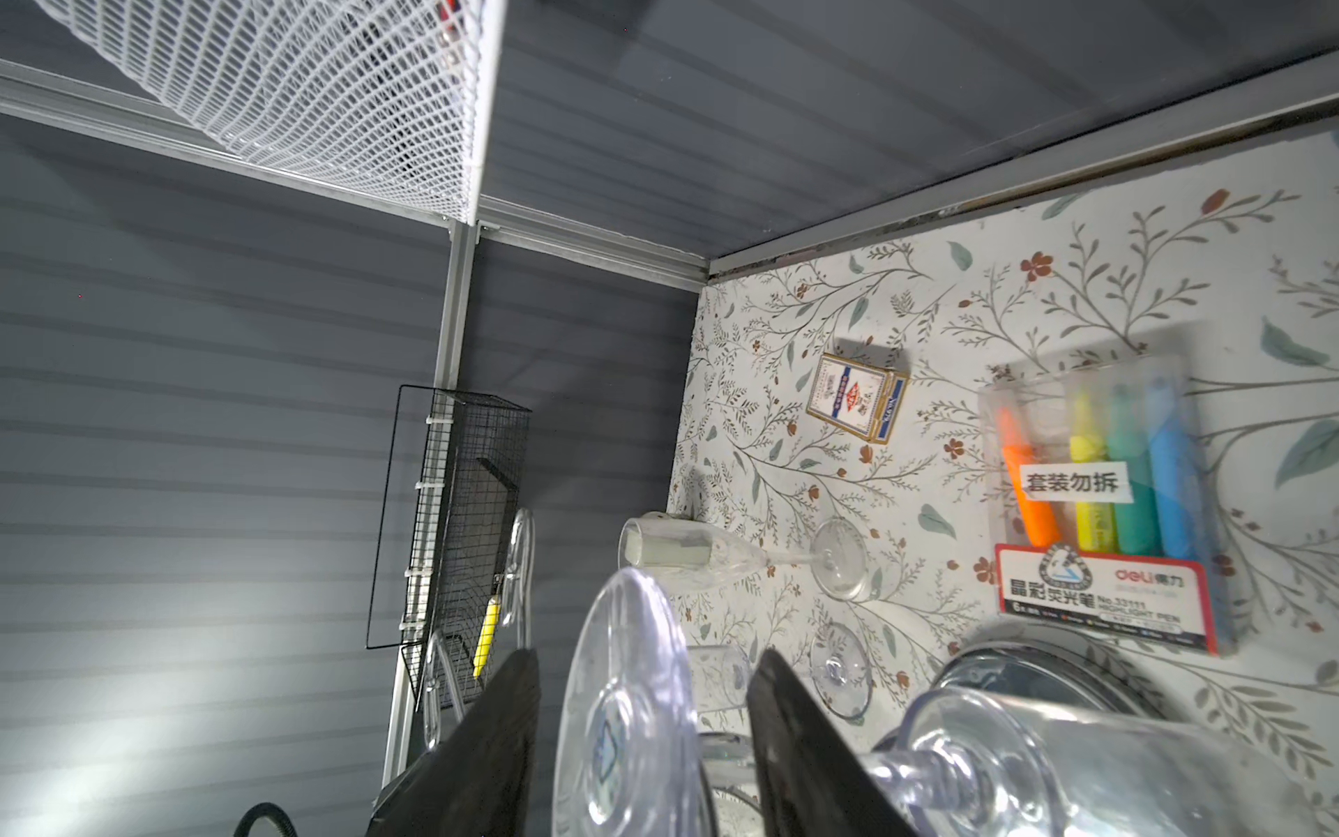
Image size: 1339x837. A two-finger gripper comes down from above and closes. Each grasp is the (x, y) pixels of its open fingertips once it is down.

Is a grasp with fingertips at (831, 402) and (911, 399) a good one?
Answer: No

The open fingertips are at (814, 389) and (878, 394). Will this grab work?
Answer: No

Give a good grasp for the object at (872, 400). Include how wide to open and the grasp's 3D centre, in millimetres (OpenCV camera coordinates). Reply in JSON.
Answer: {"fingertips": [[844, 439], [870, 352]], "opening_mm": 80, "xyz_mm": [197, -10, 436]}

